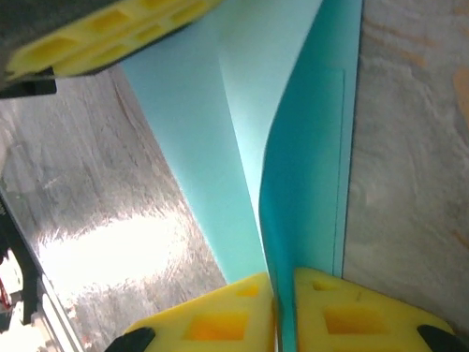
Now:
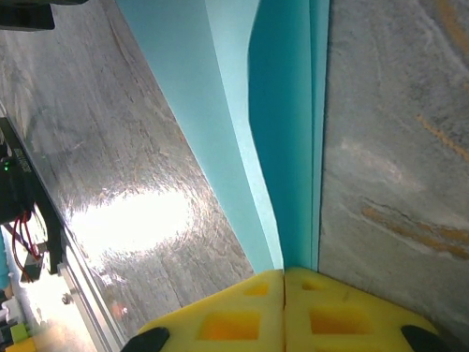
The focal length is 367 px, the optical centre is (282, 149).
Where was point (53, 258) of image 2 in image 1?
[27, 308]
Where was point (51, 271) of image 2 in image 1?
[24, 322]
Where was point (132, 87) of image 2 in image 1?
[137, 151]
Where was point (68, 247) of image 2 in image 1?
[45, 296]
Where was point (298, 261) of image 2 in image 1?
moved
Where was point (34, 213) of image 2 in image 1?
[7, 259]
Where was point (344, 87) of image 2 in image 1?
[378, 193]
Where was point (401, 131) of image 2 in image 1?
[437, 242]
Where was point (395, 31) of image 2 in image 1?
[432, 152]
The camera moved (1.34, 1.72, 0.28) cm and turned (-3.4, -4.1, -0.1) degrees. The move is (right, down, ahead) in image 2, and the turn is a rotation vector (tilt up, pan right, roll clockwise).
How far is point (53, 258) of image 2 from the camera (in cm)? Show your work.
In image 1: (27, 308)
Lens distortion: small
Without the rotation = (27, 308) rotated by (3.4, 4.1, 0.1) degrees = (69, 276)
Disparity in y = 276 - 258 = 18 px
Pixels from centre = 276 - 149 = 127 px
Depth = (focal length * move down - pixels from centre * move ahead) / disparity = (367 * 1.72 - 127 * 0.28) / 18 = (631.24 - 35.56) / 18 = 595.68 / 18 = 33.1 cm
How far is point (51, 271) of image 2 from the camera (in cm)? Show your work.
In image 1: (24, 322)
Lens distortion: small
Without the rotation = (24, 322) rotated by (3.4, 4.1, 0.1) degrees = (67, 289)
Disparity in y = 289 - 271 = 18 px
Pixels from centre = 289 - 149 = 140 px
Depth = (focal length * move down - pixels from centre * move ahead) / disparity = (367 * 1.72 - 140 * 0.28) / 18 = (631.24 - 39.2) / 18 = 592.04 / 18 = 32.9 cm
